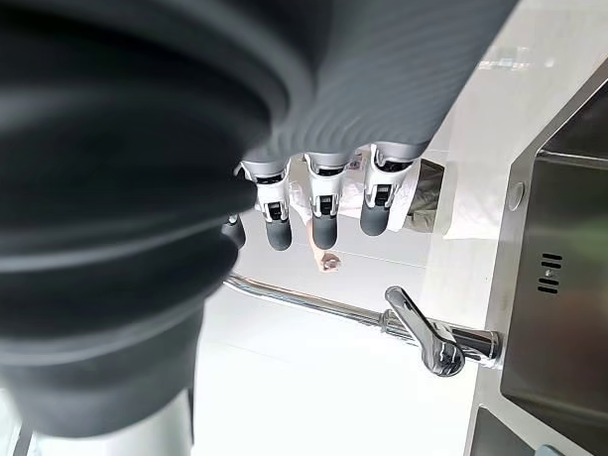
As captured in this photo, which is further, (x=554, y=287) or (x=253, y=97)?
(x=554, y=287)

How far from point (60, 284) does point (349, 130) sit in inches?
3.03

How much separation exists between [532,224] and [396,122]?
34.7 cm

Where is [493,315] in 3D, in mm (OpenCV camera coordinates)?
(226, 105, 381)

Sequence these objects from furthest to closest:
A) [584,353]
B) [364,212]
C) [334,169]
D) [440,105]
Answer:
[584,353], [364,212], [334,169], [440,105]

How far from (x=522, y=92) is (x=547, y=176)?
0.907 ft

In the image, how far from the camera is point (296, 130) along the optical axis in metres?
0.086

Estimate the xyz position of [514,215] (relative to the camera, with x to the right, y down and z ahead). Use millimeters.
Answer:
(248, -14, 384)

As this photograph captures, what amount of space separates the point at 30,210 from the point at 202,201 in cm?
2.5

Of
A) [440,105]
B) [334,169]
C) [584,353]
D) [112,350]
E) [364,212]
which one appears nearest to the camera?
[112,350]

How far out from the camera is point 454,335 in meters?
0.336

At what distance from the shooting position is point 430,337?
0.305 metres

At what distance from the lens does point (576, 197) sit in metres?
0.347

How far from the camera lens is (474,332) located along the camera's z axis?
34.9 cm

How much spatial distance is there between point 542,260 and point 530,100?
0.969 feet

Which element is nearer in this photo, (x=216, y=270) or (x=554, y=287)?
(x=216, y=270)

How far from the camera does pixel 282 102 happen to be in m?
0.070

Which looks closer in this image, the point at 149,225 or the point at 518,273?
the point at 149,225

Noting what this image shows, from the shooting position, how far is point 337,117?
0.085m

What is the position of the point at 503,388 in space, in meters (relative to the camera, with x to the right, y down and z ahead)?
(0.207, 0.167, 0.328)

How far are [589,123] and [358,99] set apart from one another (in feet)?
1.294

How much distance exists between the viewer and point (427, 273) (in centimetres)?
92.0

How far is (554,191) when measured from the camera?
0.354 meters
